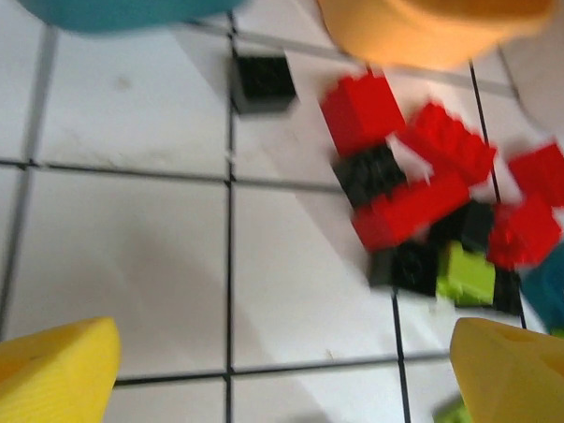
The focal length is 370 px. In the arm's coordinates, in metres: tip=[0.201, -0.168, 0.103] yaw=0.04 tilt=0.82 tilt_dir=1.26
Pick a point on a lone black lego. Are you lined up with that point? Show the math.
Lone black lego: at (263, 80)
Spot straight below the gripper: (213, 324)
Gap right in the picture ~ 0.017 m
Gap up in the picture ~ 0.130 m
Picture right, in the arm's axes = (cos(yaw), sin(yaw)) = (cos(0.04), sin(0.04)) = (0.999, 0.040)
Picture up, in the arm's axes = (-sin(yaw), cos(yaw)) = (-0.040, 0.999)
Move = gap right * picture right + gap up * picture up = 0.017 * (0.999, 0.040) + 0.130 * (-0.040, 0.999) = (0.012, 0.131) m
Target = tip + move = (0.201, -0.168) + (0.012, 0.131) = (0.213, -0.037) m
Length of the move = sqrt(0.012**2 + 0.131**2) = 0.132 m
Lined up (within 0.02 m)? 0.132 >= 0.02, so no
